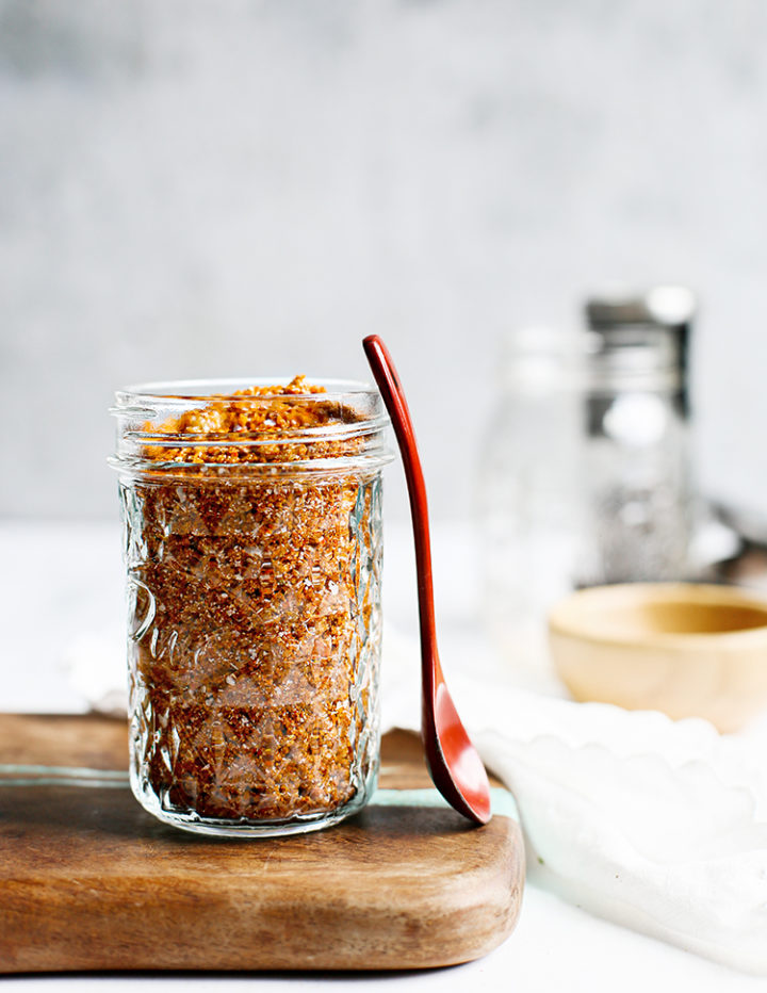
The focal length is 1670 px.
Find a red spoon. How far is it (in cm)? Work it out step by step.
Location: (435, 701)
Endpoints: (375, 335), (464, 816)
Size in pixels = √((464 - 375)² + (816 - 335)²) = 489 px
Real size ≈ 13.8 cm
Depth = focal length · real size / size in pixels = 1670 · 13.8 / 489 = 47.1 cm
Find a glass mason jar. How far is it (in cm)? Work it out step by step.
Location: (251, 601)
Endpoints: (248, 384), (255, 834)
Size in pixels = √((255 - 248)² + (834 - 384)²) = 450 px
Real size ≈ 12.3 cm
Depth = focal length · real size / size in pixels = 1670 · 12.3 / 450 = 45.6 cm
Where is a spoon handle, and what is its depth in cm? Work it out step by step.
Location: (413, 491)
Endpoints: (375, 335), (433, 689)
Size in pixels = √((433 - 375)² + (689 - 335)²) = 359 px
Real size ≈ 10.0 cm
Depth = focal length · real size / size in pixels = 1670 · 10.0 / 359 = 46.5 cm
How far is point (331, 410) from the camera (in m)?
0.462
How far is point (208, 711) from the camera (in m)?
0.457
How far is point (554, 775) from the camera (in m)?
0.501
